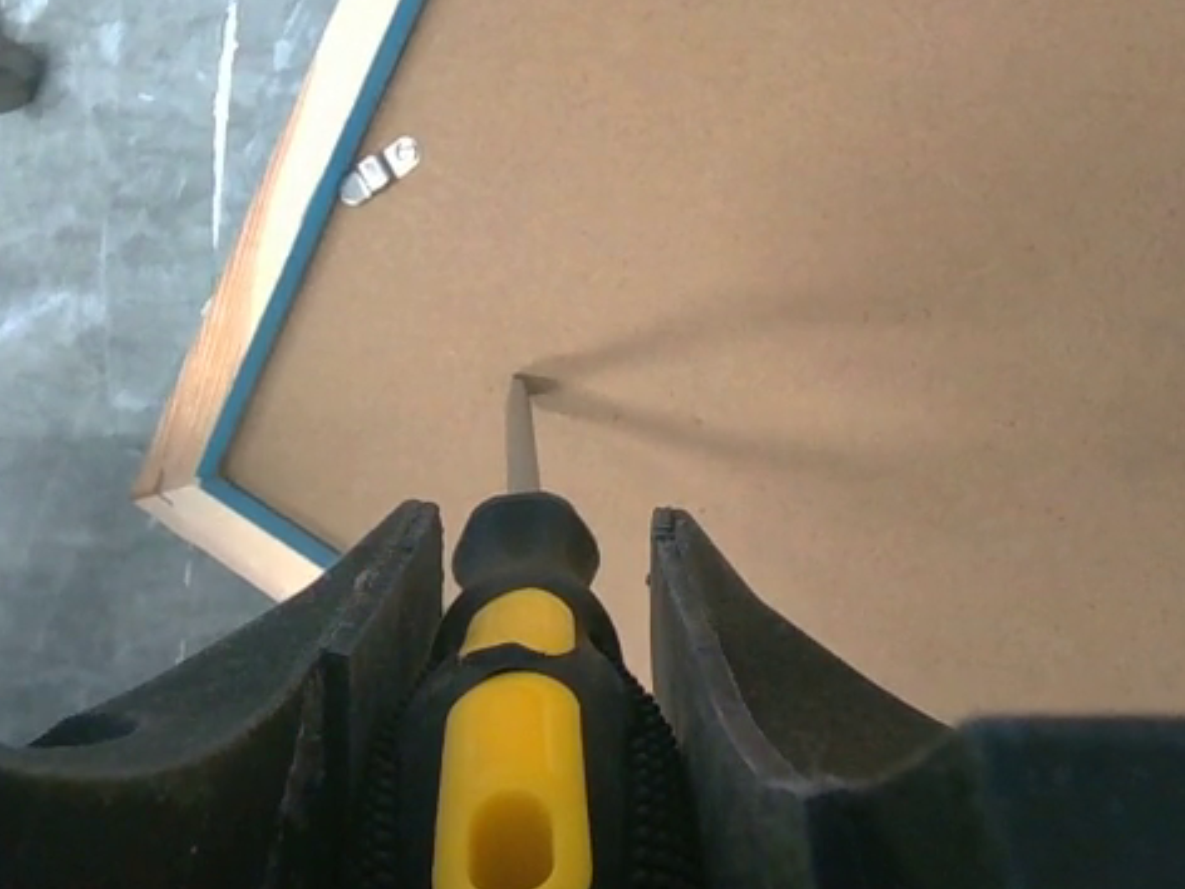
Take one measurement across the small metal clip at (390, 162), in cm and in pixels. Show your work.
True span ~ 2.4 cm
Edge pixels: (340, 194), (419, 144)
Span in pixels = sqrt((419 - 340)**2 + (194 - 144)**2) = 93 px
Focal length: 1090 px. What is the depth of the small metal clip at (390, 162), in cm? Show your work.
Depth = focal length * true span / span in pixels = 1090 * 2.4 / 93 = 28.1 cm
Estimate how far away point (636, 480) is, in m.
0.259
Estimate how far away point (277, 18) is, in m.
0.283
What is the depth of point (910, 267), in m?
0.237
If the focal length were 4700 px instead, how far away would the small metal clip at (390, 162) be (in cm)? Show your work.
Depth = focal length * true span / span in pixels = 4700 * 2.4 / 93 = 121.3 cm
